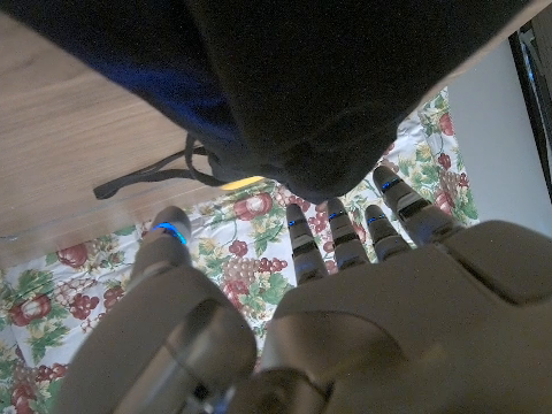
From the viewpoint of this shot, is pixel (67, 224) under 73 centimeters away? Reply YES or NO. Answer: YES
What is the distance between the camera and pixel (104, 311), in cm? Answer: 68.0 centimeters
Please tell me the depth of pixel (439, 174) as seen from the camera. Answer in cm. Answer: 62.7 centimeters
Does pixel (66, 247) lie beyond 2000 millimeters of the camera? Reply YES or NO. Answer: NO
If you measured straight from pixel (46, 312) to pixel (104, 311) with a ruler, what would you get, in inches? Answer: 4.8 inches
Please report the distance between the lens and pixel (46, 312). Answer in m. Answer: 0.665 meters
